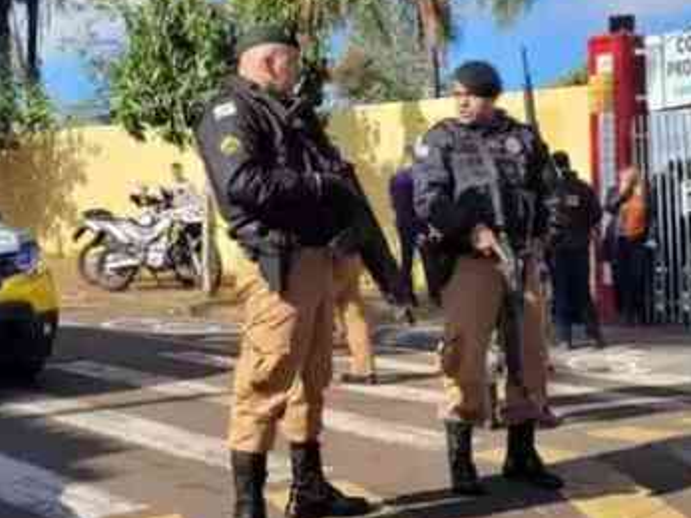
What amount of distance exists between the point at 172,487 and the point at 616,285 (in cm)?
844

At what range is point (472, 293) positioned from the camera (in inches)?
229

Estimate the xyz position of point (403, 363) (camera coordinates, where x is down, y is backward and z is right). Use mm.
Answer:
(834, -10798, 459)

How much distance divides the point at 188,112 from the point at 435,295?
35.7ft

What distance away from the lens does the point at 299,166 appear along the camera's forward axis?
4.94 meters

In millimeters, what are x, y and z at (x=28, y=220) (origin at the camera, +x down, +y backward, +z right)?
(-749, -25714, -6115)

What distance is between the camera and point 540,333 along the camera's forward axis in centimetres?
608

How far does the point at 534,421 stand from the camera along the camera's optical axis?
6.11 m

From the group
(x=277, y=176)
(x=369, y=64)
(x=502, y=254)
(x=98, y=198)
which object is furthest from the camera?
(x=369, y=64)

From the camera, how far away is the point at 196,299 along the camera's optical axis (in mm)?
17036

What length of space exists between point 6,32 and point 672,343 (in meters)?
29.4

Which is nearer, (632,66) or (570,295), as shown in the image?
(570,295)

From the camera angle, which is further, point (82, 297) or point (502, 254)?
point (82, 297)

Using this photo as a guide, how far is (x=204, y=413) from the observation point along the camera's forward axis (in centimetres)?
817

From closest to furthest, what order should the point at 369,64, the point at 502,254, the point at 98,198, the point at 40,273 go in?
the point at 502,254
the point at 40,273
the point at 98,198
the point at 369,64

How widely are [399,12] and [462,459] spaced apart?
1429 cm

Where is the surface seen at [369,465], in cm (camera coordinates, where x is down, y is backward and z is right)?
(102, -668, 12)

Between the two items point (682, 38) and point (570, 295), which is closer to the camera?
point (570, 295)

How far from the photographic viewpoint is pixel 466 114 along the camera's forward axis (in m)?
5.93

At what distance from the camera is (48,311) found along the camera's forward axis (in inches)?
344

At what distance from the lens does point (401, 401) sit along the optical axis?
28.8 ft

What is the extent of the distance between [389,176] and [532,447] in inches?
480

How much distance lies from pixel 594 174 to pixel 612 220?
4.77 feet
